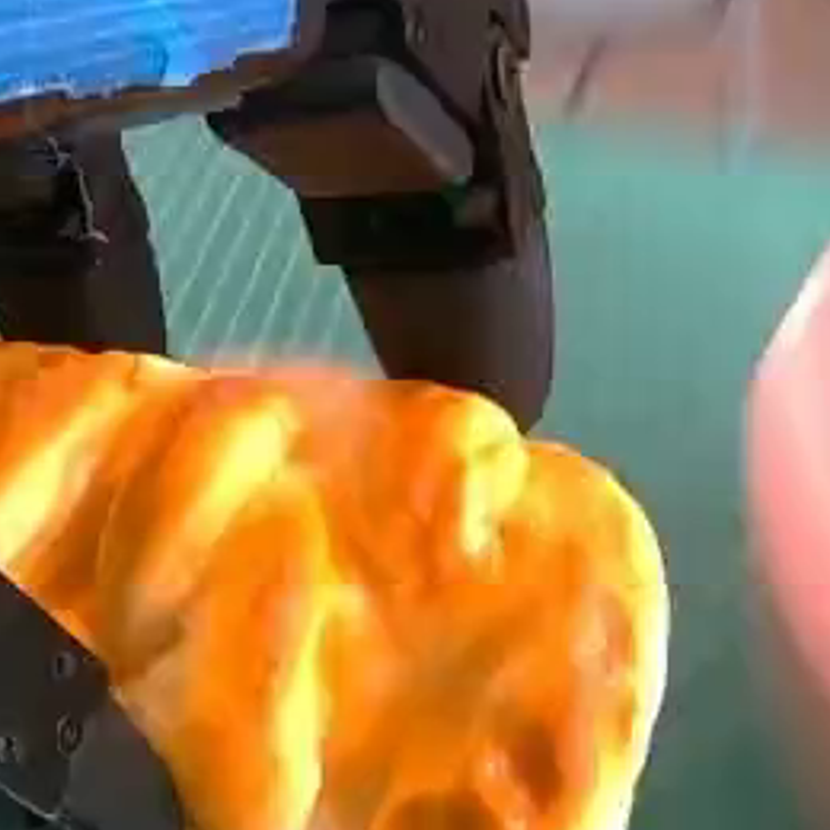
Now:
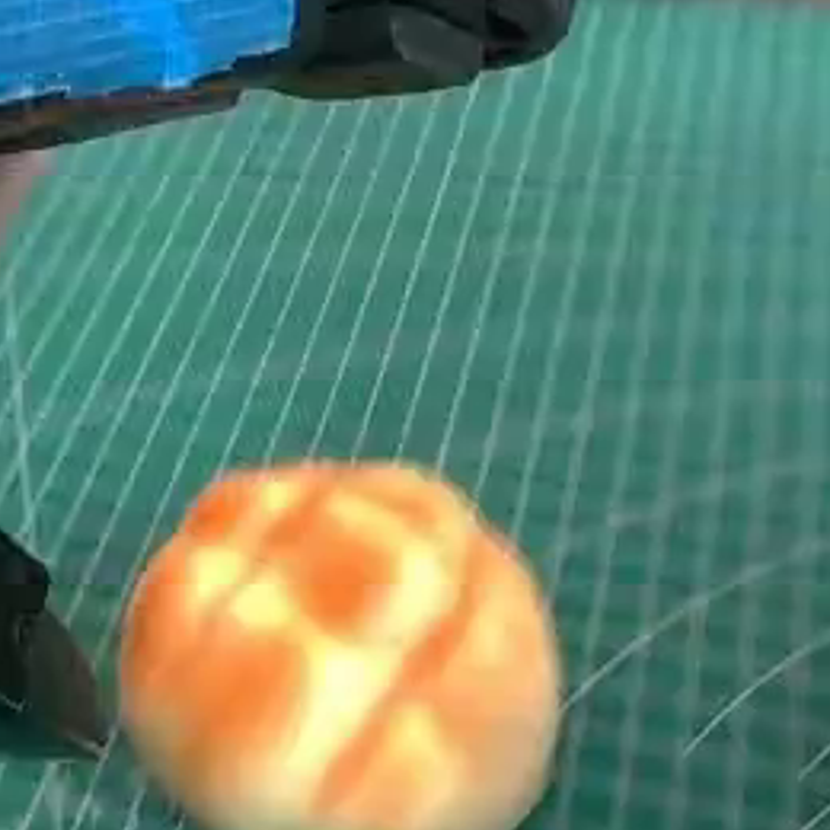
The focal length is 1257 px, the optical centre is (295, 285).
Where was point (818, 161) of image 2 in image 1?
[619, 243]
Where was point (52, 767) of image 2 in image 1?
out of view
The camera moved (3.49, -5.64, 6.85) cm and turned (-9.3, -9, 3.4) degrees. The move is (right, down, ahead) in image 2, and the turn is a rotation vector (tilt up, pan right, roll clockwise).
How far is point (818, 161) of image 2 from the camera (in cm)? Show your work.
Same point in image 1: (619, 243)
Lens distortion: small
Corrected for the turn = (619, 243) rotated by (9.3, 9, -3.4) degrees = (840, 0)
Shift in y = 0 - 161 = -161 px
Pixels from centre = 0 - 285 = -285 px
Depth = (focal length * move down - pixels from centre * move ahead) / shift = (1257 * (-5.64) - (-285) * 6.85) / (-161) = (-7089.48 - (-1952.25)) / (-161) = -5137.23 / (-161) = 31.9 cm
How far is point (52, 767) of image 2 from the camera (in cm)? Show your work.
Same point in image 1: out of view, so can't triangulate
Estimated depth: about 24.3 cm
